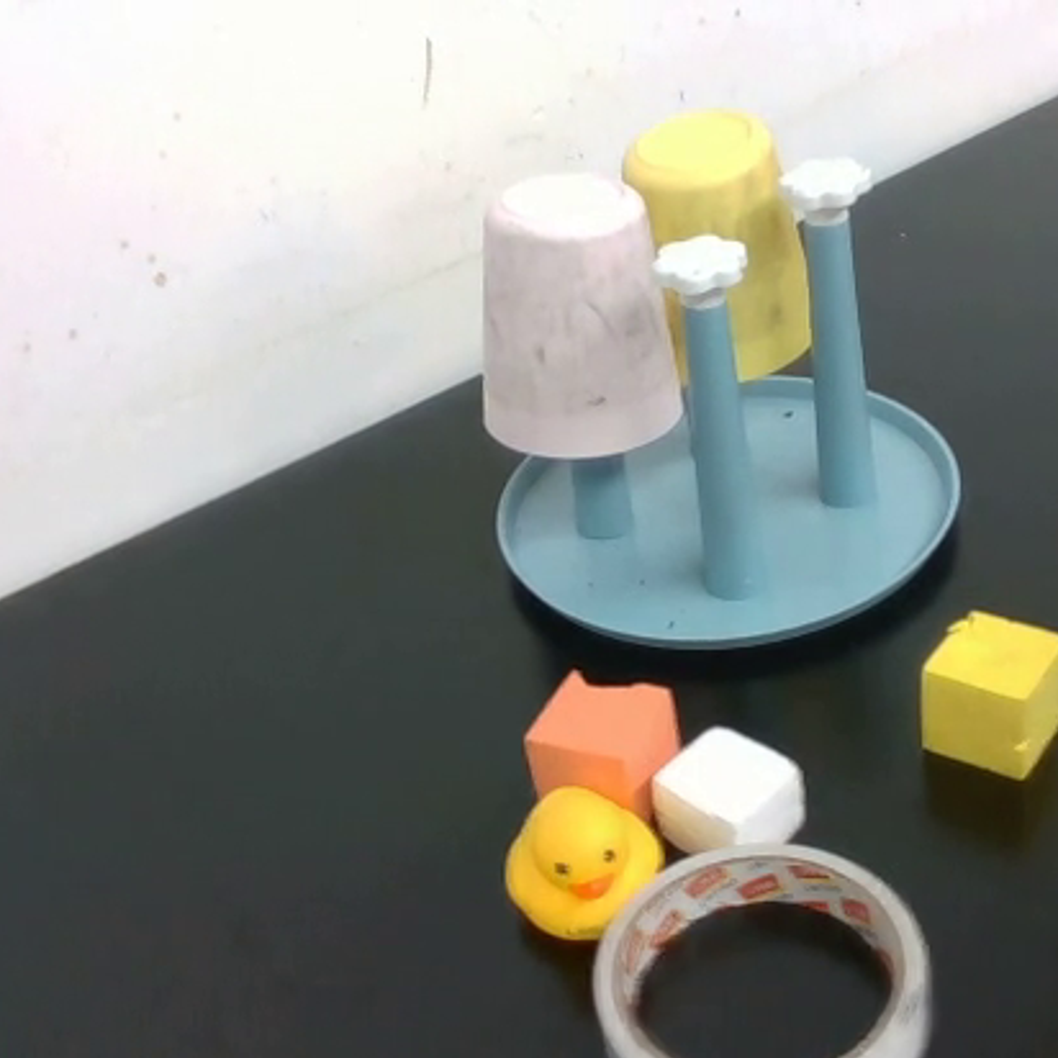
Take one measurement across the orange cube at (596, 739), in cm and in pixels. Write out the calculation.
Physical span ≈ 4.7 cm
Endpoints: (533, 725), (674, 757)
Span in pixels = √((674 - 533)² + (757 - 725)²) = 145 px
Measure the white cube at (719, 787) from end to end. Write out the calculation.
Physical span ≈ 4.8 cm
Endpoints: (652, 796), (803, 777)
Span in pixels = √((803 - 652)² + (796 - 777)²) = 152 px
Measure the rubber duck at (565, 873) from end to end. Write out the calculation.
Physical span ≈ 4.4 cm
Endpoints: (528, 915), (623, 808)
Span in pixels = √((623 - 528)² + (915 - 808)²) = 143 px
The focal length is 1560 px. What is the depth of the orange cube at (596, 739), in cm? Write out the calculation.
Distance = focal length · physical span / span in pixels = 1560 · 4.7 / 145 = 50.6 cm
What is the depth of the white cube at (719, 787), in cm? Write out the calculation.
Distance = focal length · physical span / span in pixels = 1560 · 4.8 / 152 = 49.3 cm
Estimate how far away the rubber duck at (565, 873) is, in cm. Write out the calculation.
Distance = focal length · physical span / span in pixels = 1560 · 4.4 / 143 = 48.0 cm
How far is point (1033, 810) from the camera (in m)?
0.503
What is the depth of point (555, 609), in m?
0.609
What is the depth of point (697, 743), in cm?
50.4
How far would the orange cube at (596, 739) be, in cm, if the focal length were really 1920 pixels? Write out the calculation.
Distance = focal length · physical span / span in pixels = 1920 · 4.7 / 145 = 62.2 cm
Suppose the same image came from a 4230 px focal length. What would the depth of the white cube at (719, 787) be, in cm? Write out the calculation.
Distance = focal length · physical span / span in pixels = 4230 · 4.8 / 152 = 133.6 cm
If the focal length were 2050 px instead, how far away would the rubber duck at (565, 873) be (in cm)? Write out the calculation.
Distance = focal length · physical span / span in pixels = 2050 · 4.4 / 143 = 63.1 cm
